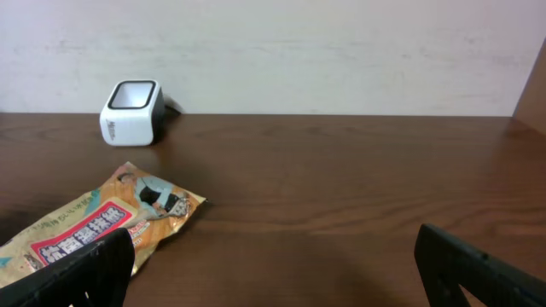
Would the right arm have the shorter reach to the packet at 94,226, if arms stood at the photo's left and right edges?
=> no
Is a rightward sweep from the image centre the one that risks meeting the packet at 94,226?
=> no
